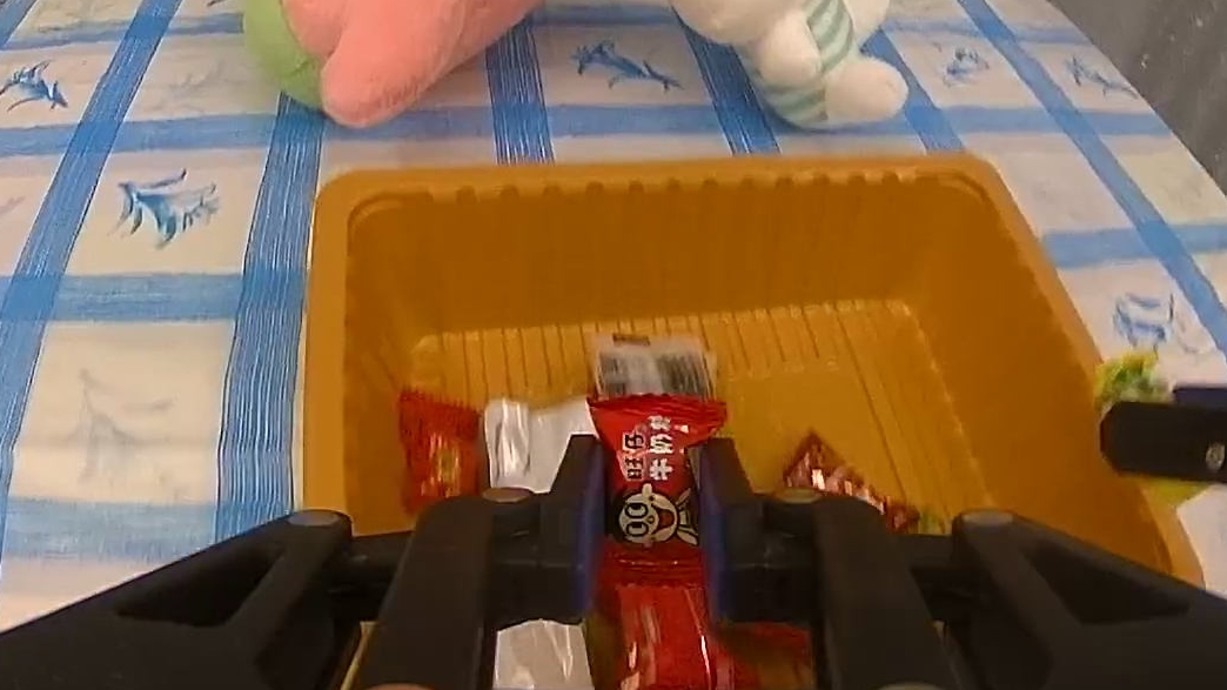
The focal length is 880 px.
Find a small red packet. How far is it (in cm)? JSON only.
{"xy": [441, 435], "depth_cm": 28.1}
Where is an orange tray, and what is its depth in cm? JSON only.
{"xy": [891, 308], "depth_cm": 37.7}
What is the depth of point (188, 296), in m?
0.331
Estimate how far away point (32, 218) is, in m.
0.342
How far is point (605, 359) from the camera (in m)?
0.311
